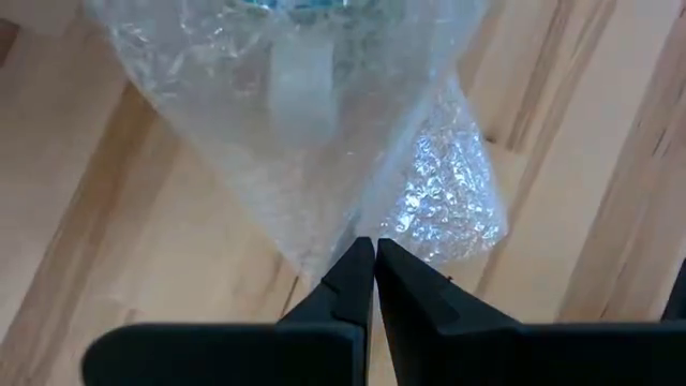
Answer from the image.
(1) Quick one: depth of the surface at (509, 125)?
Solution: Roughly 0.187 m
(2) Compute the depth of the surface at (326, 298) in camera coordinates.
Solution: Roughly 0.066 m
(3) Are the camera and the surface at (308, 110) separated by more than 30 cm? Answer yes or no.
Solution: No
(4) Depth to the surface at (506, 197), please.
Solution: Roughly 0.185 m
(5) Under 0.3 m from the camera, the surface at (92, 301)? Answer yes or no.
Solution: Yes
